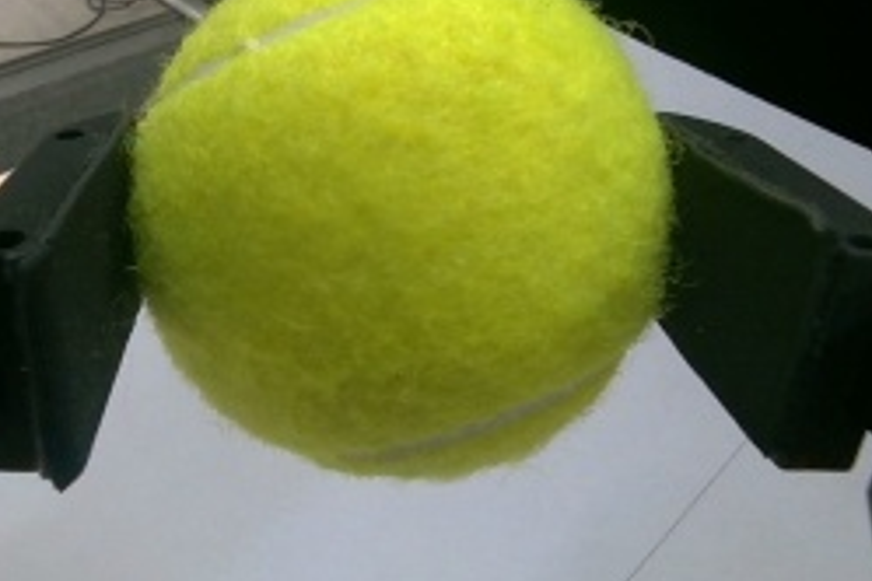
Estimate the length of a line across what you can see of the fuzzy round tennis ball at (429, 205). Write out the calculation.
Physical size: about 6.8 cm
Opposite edges: (135, 189), (670, 219)
Size in pixels = sqrt((670 - 135)^2 + (219 - 189)^2) = 536 px
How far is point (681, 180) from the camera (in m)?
0.098
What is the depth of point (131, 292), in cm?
10.3
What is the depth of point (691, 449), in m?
0.334
